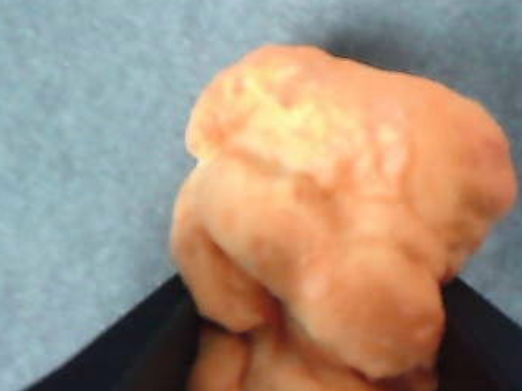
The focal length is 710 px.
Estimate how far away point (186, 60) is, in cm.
15.0
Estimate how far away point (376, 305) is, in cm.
9.2
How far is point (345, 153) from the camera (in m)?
0.10
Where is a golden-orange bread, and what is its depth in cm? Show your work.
Pixel: (348, 182)
Edge pixels: (180, 269), (458, 269)
Apparent size = 458 - 180 = 278 px
Real size ≈ 4.1 cm
Depth = focal length * real size / apparent size = 710 * 4.1 / 278 = 10.5 cm
